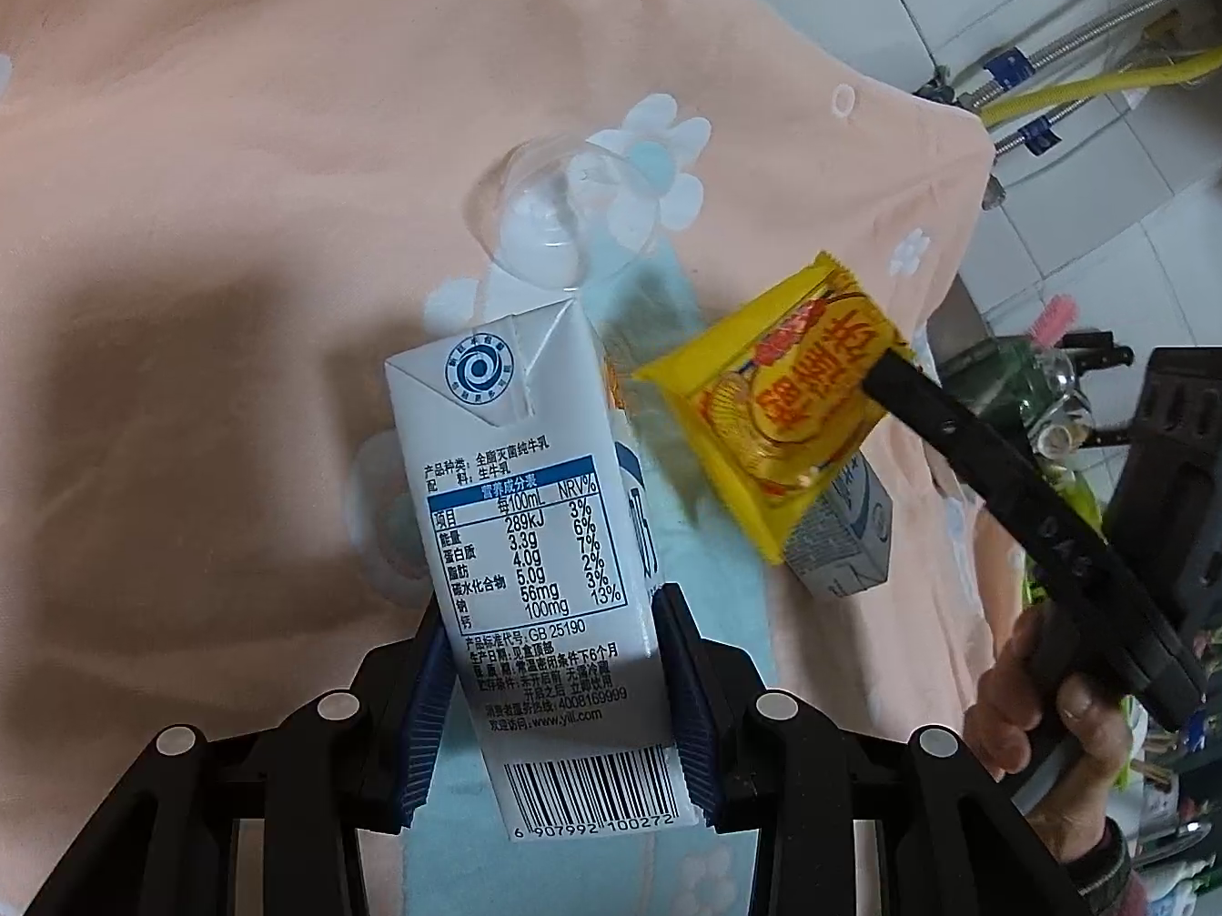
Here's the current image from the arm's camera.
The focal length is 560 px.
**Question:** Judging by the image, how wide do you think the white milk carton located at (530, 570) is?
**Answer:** 3.8 cm.

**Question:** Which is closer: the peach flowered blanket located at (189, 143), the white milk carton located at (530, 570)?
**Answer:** The white milk carton.

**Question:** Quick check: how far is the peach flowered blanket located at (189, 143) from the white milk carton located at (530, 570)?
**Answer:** 17.2 cm.

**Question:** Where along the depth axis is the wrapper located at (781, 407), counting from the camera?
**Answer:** 18.7 cm.

